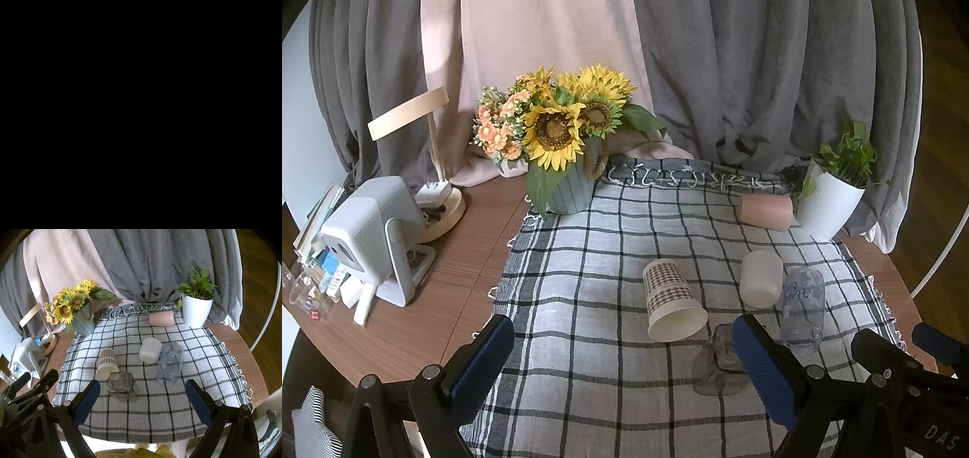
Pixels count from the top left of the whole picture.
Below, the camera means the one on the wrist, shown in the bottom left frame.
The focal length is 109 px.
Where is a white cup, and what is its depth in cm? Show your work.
Pixel: (150, 350)
Endpoints: (146, 363), (154, 338)
Size in pixels = √((154 - 146)² + (363 - 338)²) = 26 px
Physical size ≈ 8.5 cm
Depth = focal length × physical size / size in pixels = 109 × 8.5 / 26 = 35.6 cm
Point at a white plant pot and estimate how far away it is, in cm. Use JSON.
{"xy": [195, 312], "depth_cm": 39.5}
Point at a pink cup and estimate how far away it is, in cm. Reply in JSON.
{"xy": [161, 319], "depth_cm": 45.2}
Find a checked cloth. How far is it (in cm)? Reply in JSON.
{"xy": [158, 405], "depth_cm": 27.3}
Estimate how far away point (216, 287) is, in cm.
35.9
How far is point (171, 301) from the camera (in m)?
0.56
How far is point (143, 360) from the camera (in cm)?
35.8
